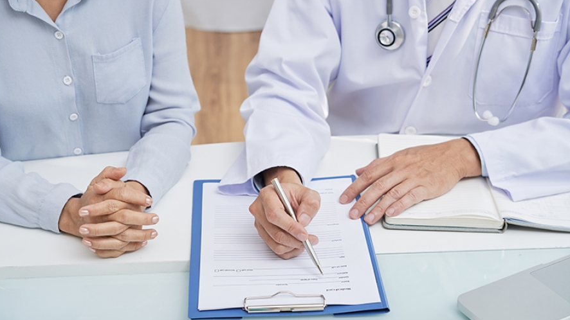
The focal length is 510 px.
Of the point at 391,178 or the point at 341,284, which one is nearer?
the point at 341,284

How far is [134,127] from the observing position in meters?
1.16

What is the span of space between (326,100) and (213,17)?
2153mm

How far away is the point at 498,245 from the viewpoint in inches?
33.1

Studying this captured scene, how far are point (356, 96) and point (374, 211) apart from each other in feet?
1.72

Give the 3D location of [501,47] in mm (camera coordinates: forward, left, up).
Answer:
(1143, -484, 251)

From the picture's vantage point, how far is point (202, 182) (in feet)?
3.29

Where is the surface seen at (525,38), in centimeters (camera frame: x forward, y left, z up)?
(112, -53, 27)

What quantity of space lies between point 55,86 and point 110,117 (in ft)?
0.44

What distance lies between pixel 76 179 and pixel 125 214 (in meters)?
0.26

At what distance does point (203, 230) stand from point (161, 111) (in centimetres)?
39

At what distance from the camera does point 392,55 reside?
1.21 metres

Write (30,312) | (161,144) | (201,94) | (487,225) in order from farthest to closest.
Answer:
(201,94) → (161,144) → (487,225) → (30,312)

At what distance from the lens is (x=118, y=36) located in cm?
106

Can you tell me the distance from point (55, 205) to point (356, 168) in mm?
573

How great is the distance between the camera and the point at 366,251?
81 centimetres

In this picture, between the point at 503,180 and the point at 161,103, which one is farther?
the point at 161,103

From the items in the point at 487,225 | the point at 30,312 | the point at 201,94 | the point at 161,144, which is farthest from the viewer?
the point at 201,94

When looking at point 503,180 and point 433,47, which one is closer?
point 503,180

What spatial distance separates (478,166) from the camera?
3.25 ft

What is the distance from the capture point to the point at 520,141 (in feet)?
3.34

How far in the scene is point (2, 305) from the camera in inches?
28.8

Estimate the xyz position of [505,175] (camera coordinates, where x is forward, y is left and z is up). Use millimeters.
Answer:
(967, -418, -30)
